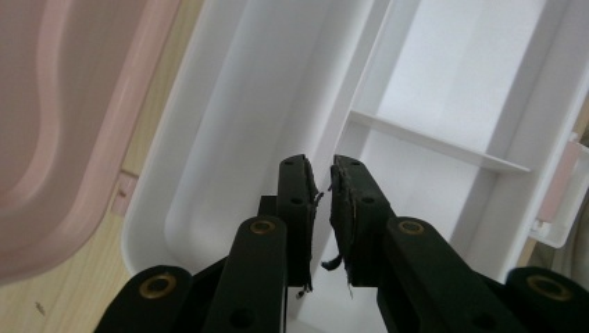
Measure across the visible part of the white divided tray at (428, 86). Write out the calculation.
True span ≈ 17.4 cm
Edge pixels: (157, 132), (566, 140)
Apparent span = √((566 - 157)² + (140 - 132)²) = 409 px
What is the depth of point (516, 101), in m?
0.136
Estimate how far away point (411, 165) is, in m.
0.145
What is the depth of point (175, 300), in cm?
5.5
